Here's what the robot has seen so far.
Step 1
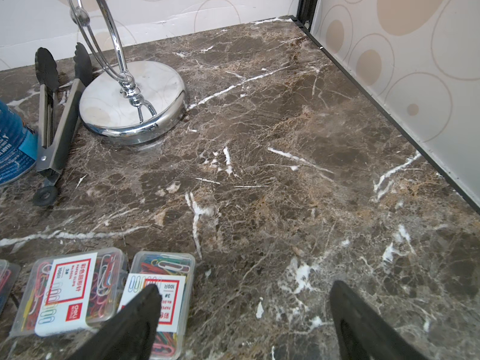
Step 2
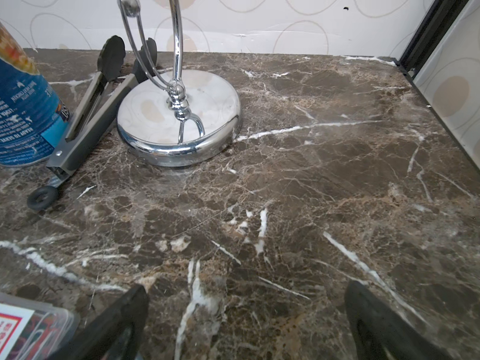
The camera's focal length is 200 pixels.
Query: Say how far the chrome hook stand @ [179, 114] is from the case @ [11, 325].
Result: 19.4 centimeters
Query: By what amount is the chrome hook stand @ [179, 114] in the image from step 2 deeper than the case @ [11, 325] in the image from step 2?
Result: 10.6 centimeters
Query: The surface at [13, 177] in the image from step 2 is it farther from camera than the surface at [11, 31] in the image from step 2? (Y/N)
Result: N
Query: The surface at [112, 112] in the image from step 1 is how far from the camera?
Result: 26.6 centimeters
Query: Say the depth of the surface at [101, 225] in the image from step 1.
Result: 21.5 centimeters
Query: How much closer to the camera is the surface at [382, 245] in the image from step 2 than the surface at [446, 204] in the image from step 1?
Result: 4.9 centimeters
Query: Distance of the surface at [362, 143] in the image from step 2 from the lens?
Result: 23.3 centimeters
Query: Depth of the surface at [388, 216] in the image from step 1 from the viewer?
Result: 21.3 centimeters
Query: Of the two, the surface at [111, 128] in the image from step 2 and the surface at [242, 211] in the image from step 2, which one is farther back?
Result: the surface at [111, 128] in the image from step 2
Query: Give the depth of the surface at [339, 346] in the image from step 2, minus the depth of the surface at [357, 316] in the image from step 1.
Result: 6.2 centimeters
